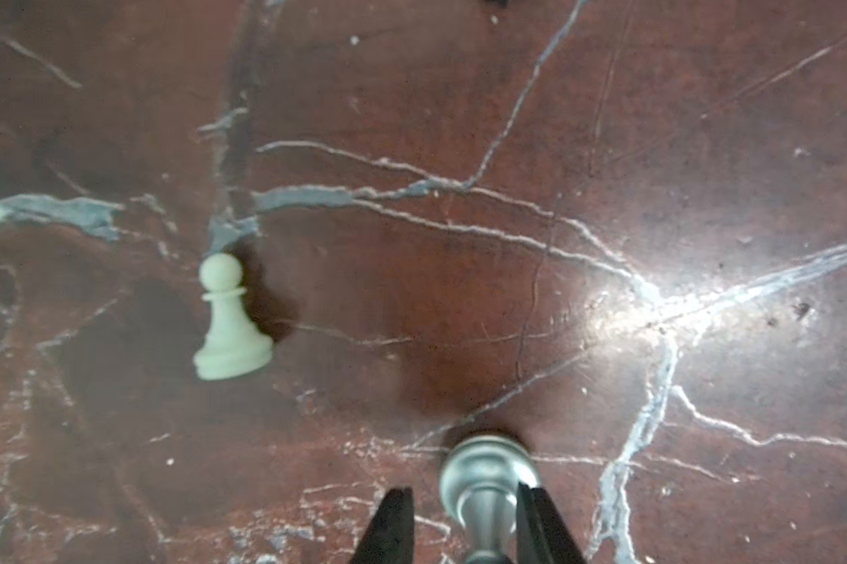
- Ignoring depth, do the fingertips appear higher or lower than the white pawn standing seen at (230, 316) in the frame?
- lower
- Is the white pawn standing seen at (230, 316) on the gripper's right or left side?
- left
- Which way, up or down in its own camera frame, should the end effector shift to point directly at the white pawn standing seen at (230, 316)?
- up
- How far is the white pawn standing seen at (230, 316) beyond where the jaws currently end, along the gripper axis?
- 0.8 inches
